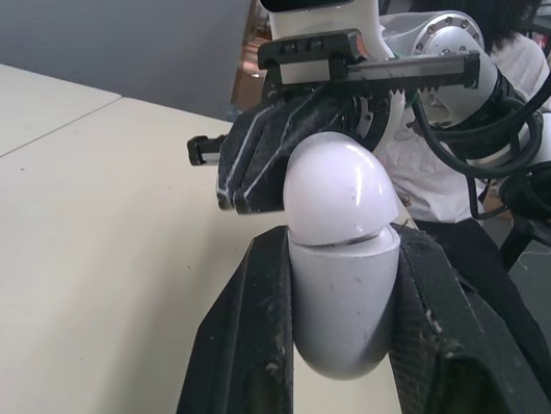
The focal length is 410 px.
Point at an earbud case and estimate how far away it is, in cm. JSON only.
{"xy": [342, 267], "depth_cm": 6.8}
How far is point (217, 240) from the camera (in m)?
0.334
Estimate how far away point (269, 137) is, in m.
0.100
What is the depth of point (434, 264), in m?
0.071
